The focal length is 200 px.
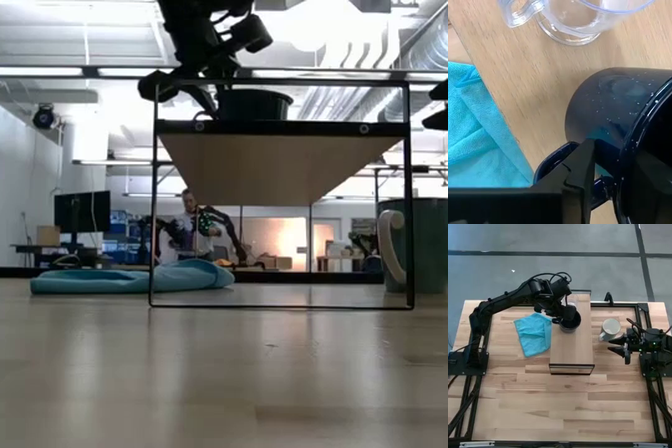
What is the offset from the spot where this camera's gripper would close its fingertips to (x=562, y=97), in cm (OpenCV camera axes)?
(-2.4, -3.3, 7.1)

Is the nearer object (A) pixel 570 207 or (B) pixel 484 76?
(A) pixel 570 207

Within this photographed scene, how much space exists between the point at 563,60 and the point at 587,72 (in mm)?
24

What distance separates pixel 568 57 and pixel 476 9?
0.08 m

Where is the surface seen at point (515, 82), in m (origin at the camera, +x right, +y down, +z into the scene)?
(-0.035, -0.024, 0.173)

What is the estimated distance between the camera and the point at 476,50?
0.17m

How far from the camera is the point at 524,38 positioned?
16.9 cm

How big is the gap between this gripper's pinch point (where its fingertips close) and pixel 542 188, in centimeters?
5.8

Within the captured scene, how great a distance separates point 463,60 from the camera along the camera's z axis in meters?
0.30

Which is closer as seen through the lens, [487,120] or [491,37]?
[491,37]

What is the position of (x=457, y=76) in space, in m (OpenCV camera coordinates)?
(-0.136, -0.048, 0.294)

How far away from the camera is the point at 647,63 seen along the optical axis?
0.18m

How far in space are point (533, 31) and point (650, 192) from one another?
15.1cm

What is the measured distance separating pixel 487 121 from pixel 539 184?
24.5 centimetres

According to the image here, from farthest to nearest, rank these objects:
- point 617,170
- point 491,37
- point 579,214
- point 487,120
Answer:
1. point 487,120
2. point 491,37
3. point 617,170
4. point 579,214

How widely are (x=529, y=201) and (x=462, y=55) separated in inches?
12.03

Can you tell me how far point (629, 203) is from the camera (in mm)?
80

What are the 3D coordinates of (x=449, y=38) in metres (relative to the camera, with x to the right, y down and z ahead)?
(-0.145, -0.099, 0.295)

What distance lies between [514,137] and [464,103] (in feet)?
0.51

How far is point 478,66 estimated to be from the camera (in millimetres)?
168

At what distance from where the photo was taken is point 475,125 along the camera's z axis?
0.994ft

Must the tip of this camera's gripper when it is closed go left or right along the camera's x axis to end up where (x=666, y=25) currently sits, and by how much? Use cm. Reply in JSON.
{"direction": "right", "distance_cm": 7.5}

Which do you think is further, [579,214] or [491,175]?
[491,175]

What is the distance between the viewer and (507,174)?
0.32 m

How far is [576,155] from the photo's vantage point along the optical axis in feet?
0.27

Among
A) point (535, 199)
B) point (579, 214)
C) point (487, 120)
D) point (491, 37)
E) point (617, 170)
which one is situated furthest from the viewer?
point (487, 120)

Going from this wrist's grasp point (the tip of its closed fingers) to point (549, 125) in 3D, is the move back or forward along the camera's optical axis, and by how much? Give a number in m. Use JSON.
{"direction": "forward", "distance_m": 0.073}
